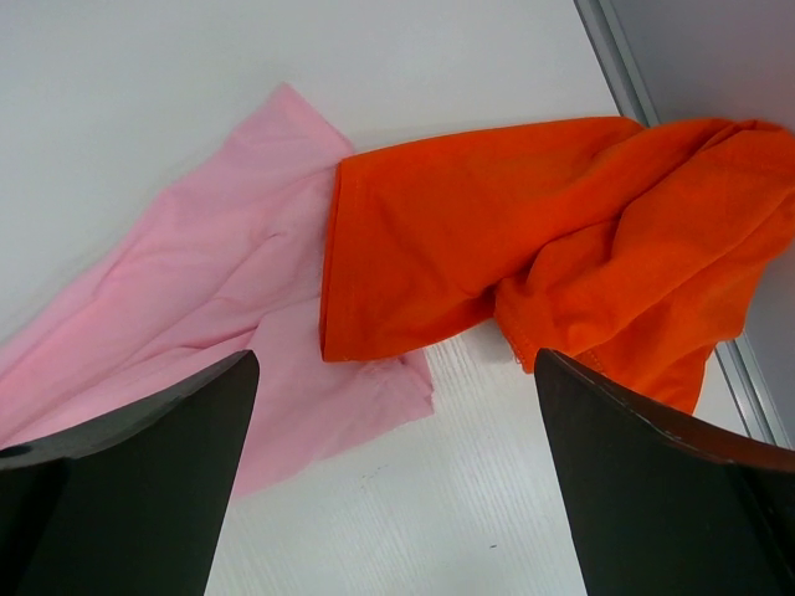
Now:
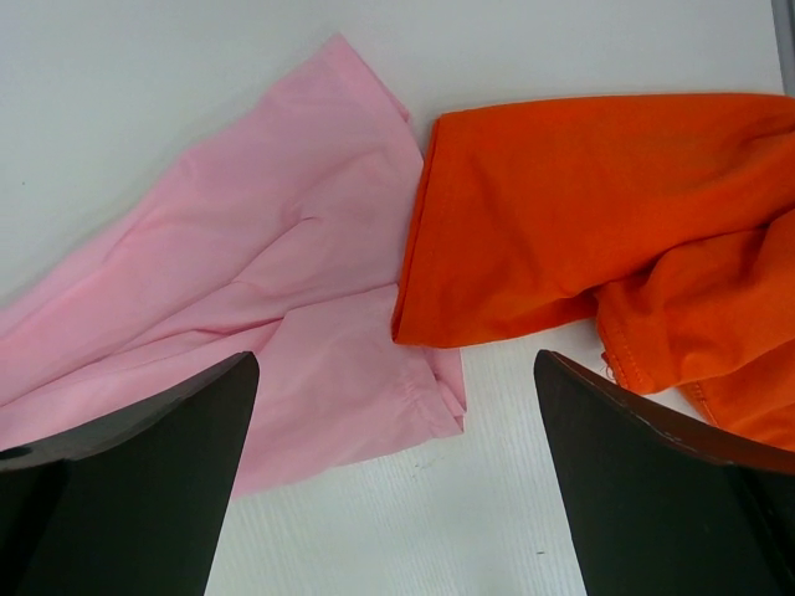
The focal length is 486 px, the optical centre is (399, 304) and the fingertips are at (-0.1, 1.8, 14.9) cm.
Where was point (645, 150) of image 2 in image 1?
[512, 169]
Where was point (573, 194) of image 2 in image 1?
[459, 210]
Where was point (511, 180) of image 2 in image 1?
[407, 206]
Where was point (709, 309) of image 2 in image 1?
[583, 288]
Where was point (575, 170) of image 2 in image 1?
[459, 191]
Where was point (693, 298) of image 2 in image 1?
[569, 281]
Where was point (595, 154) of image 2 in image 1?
[473, 177]
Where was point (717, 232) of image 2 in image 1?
[580, 226]
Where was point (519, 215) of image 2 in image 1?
[418, 234]
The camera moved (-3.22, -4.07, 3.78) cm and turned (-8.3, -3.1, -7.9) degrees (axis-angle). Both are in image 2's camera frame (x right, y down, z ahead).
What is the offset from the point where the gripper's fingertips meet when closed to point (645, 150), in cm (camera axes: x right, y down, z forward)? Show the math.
Same point in image 1: (512, 169)
Lens distortion: small
Without the rotation = (512, 169) rotated by (8.3, 3.1, 7.9) degrees = (570, 107)
Parallax in x = 570 - 645 = -75 px
Pixels from centre = 570 - 399 = 171 px
Depth = (focal length × move right - pixels from centre × move ahead) / parallax = (486 × (-3.22) - 171 × 3.78) / (-75) = (-1564.92 - 646.38) / (-75) = -2211.3 / (-75) = 29.5 cm
Right of the camera ≈ 15.1 cm
Down from the camera ≈ -9.4 cm
From the fingertips = (right, down, depth) - fingertips = (15.1, -9.4, 29.5) - (-0.1, 1.8, 14.9) = (15.2, -11.2, 14.6) cm
Would the fingertips close on that exact spot? no
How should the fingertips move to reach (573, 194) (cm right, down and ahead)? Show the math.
Same point in image 1: (459, 210)
Lens distortion: small
Without the rotation = (459, 210) rotated by (8.3, 3.1, 7.9) degrees = (507, 145)
Parallax in x = 507 - 573 = -66 px
Pixels from centre = 507 - 399 = 108 px
Depth = (focal length × move right - pixels from centre × move ahead) / parallax = (486 × (-3.22) - 108 × 3.78) / (-66) = (-1564.92 - 408.24) / (-66) = -1973.16 / (-66) = 29.9 cm
Right of the camera = (x - centre x) × depth / focal length = (573 - 399) × 29.9 / 486 = 10.7 cm
Down from the camera = (y - centre y) × depth / focal length = (194 - 304) × 29.9 / 486 = -6.8 cm
From the fingertips = (right, down, depth) - fingertips = (10.7, -6.8, 29.9) - (-0.1, 1.8, 14.9) = (10.8, -8.6, 15.0) cm
Would the fingertips close on that exact spot? no
